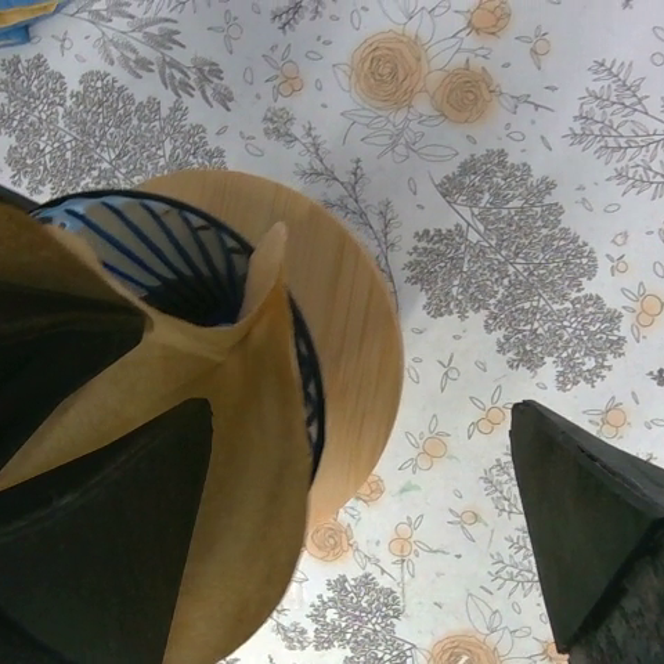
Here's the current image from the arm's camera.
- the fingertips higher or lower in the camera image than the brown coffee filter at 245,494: higher
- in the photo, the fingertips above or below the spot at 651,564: above
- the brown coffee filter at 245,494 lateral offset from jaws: 2.4 cm left
